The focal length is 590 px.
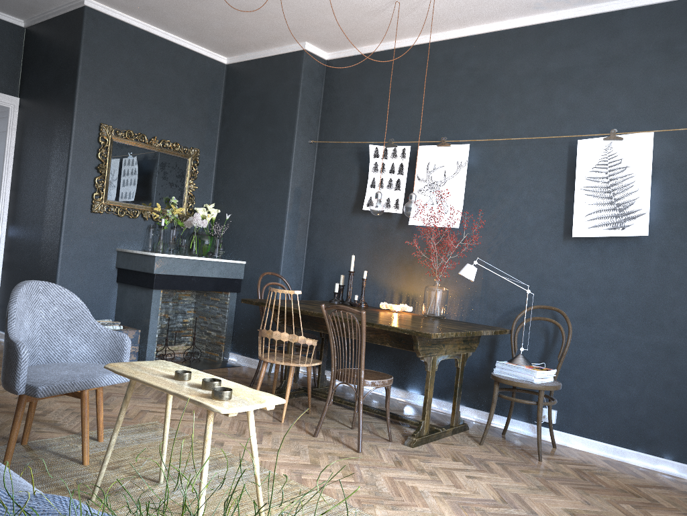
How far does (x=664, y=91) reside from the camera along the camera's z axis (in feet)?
12.4

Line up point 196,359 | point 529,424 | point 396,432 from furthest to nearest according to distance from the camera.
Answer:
point 196,359 → point 529,424 → point 396,432

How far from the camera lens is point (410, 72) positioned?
5025 millimetres

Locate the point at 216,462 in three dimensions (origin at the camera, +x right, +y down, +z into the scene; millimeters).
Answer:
(-634, 972, 2967)

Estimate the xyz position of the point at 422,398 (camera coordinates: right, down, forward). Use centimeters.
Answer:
(63, 104, 473)

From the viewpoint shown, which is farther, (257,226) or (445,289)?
(257,226)

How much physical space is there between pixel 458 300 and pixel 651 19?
2296 millimetres

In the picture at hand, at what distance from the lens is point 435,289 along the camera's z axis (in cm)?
438

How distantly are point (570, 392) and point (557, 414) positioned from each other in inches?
7.2

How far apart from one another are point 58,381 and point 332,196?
329cm

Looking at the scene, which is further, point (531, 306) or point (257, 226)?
point (257, 226)

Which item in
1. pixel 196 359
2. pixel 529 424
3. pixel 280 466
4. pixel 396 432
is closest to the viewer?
pixel 280 466

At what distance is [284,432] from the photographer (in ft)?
11.9

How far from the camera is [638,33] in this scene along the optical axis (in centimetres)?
391

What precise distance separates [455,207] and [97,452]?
2.98 m

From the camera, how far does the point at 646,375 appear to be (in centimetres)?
376

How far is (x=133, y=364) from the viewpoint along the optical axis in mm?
2481

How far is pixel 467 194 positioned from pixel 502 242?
1.58ft

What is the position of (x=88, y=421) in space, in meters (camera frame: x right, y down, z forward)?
(-1.19, 0.72, 2.77)

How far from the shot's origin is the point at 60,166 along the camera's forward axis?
5.03m

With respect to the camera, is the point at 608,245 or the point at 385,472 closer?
the point at 385,472

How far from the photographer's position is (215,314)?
228 inches

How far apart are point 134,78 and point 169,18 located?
0.61 m
